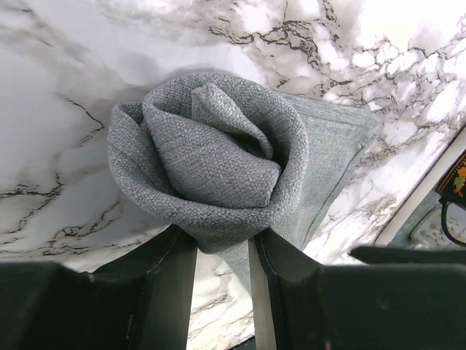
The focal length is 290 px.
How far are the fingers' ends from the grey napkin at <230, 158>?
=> about 0.058 m
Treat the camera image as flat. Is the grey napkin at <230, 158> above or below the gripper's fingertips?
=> above
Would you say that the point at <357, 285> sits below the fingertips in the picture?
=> yes
